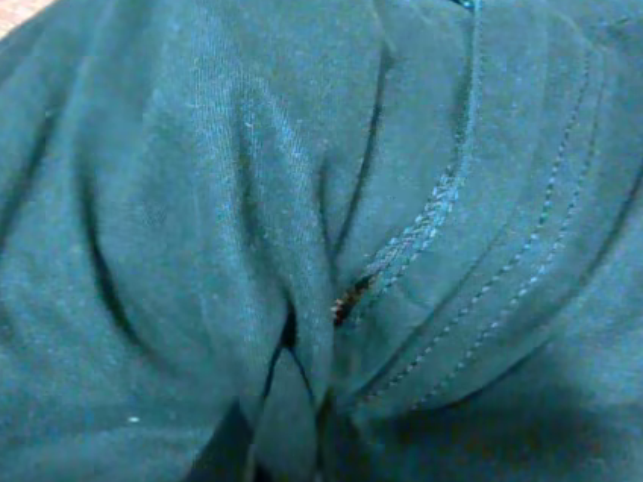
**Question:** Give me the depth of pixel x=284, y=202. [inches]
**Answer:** about 5.0 in

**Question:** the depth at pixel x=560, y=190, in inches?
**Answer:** about 6.0 in

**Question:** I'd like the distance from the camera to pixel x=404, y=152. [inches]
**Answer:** about 5.7 in

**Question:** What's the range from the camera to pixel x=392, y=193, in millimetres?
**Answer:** about 141 mm

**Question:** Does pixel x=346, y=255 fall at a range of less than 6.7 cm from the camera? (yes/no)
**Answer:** no

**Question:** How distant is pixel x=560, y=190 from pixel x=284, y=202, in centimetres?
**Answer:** about 8.6 cm

